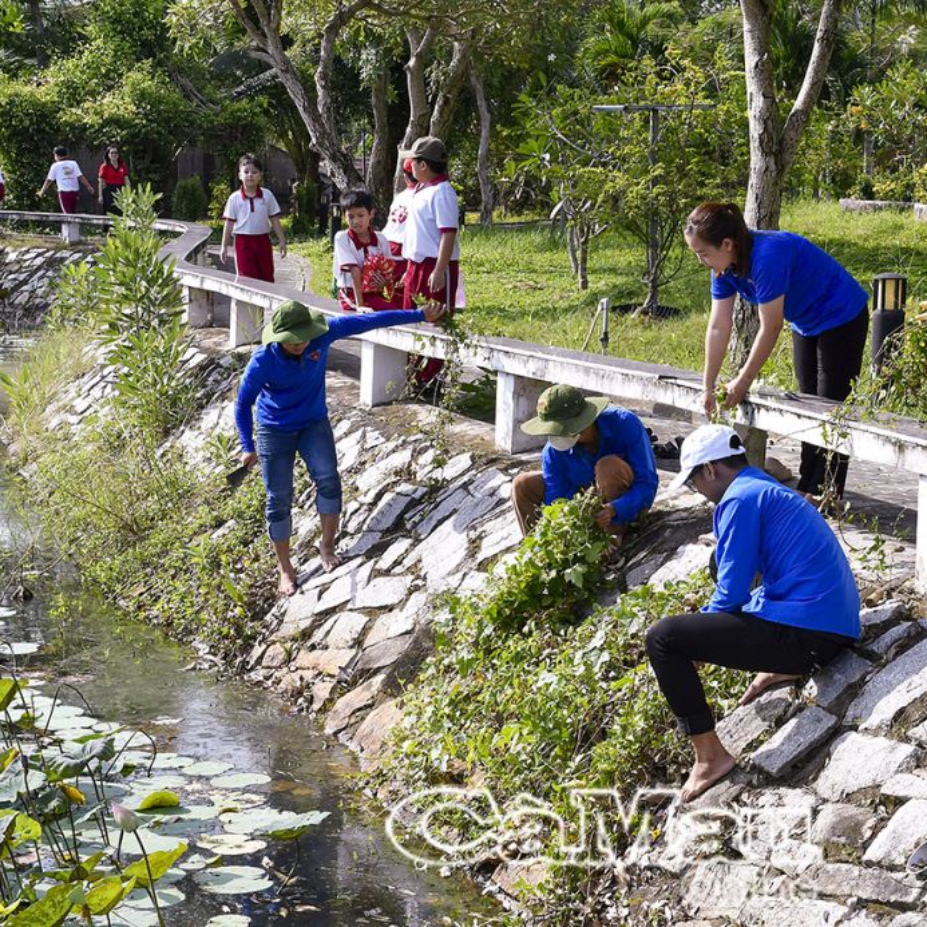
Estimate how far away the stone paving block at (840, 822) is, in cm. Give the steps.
Endpoints: (813, 823), (875, 824)
True span ≈ 18.7 cm
Span in pixels = √((875 - 813)² + (824 - 823)²) = 62 px
Focal length ≈ 1550 px
Depth = focal length · true span / span in pixels = 1550 · 18.7 / 62 = 467.5 cm
